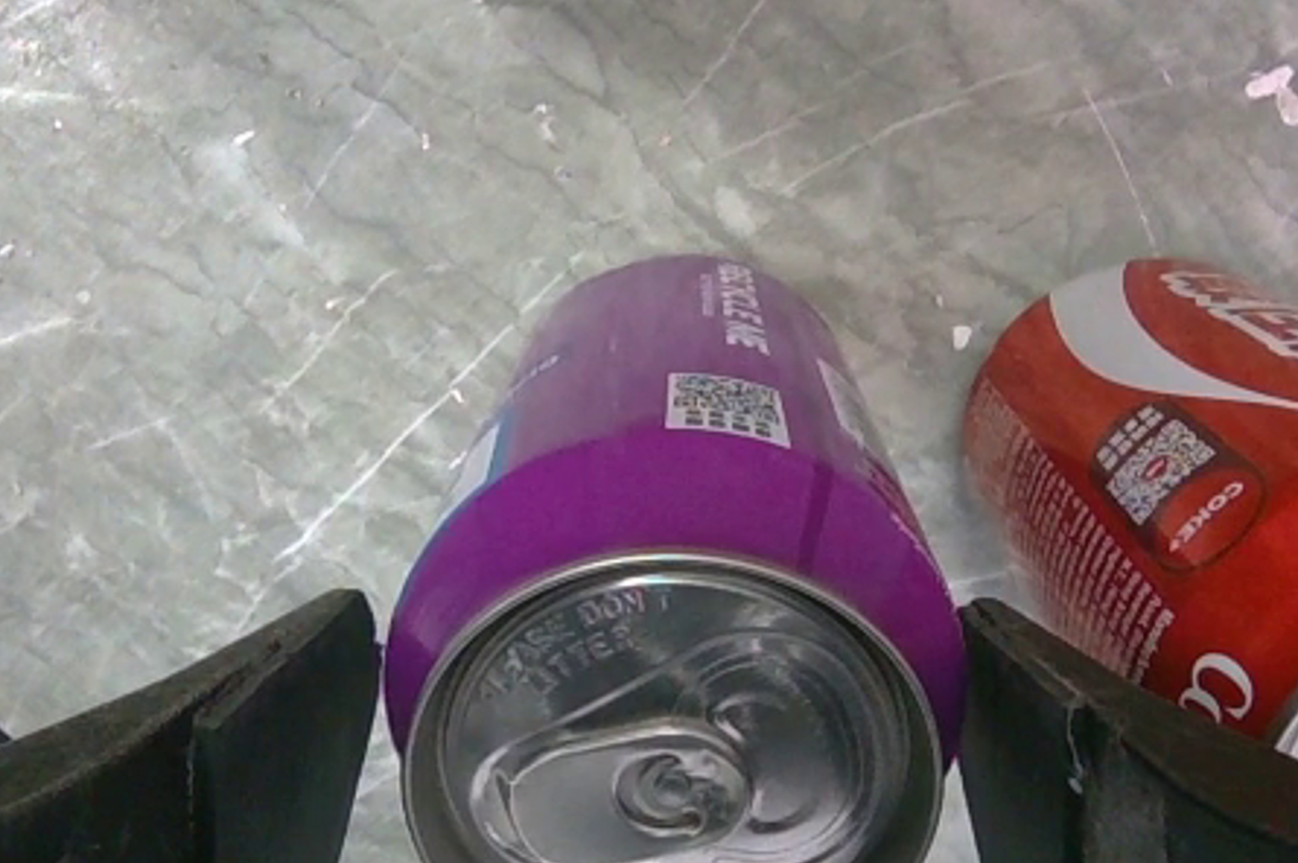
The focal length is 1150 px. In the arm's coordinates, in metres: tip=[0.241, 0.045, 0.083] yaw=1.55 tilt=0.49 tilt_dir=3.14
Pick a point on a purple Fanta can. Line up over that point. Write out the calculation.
Purple Fanta can: pixel (672, 666)
Where the gripper would land: (680, 605)
Gap right in the image ~ 0.000 m
Gap up in the image ~ 0.014 m (measured in the arm's xy plane; from this camera angle, the point appears below the landing spot)
Image right, in the arm's axes = (cos(yaw), sin(yaw)) = (cos(1.55), sin(1.55)) = (0.021, 1.000)
Image up, in the arm's axes = (-sin(yaw), cos(yaw)) = (-1.000, 0.021)
Move = gap right * image right + gap up * image up = 0.000 * (0.021, 1.000) + 0.014 * (-1.000, 0.021) = (-0.014, 0.000) m
Target = tip + move = (0.241, 0.045) + (-0.014, 0.000) = (0.227, 0.045) m
Distance to move = sqrt((-0.014)**2 + 0.000**2) = 0.014 m
Lined up to begin with (within 0.02 m)? 0.014 < 0.02, so yes
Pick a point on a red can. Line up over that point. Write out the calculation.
Red can: pixel (1217, 476)
Where the gripper would land: (680, 605)
Gap right in the image ~ 0.061 m
Gap up in the image ~ 0.024 m
Image right, in the arm's axes = (cos(yaw), sin(yaw)) = (cos(1.55), sin(1.55)) = (0.021, 1.000)
Image up, in the arm's axes = (-sin(yaw), cos(yaw)) = (-1.000, 0.021)
Move = gap right * image right + gap up * image up = 0.061 * (0.021, 1.000) + 0.024 * (-1.000, 0.021) = (-0.023, 0.062) m
Target = tip + move = (0.241, 0.045) + (-0.023, 0.062) = (0.218, 0.107) m
Distance to move = sqrt((-0.023)**2 + 0.062**2) = 0.066 m
Lined up to begin with (within 0.02 m)? 0.066 >= 0.02, so no
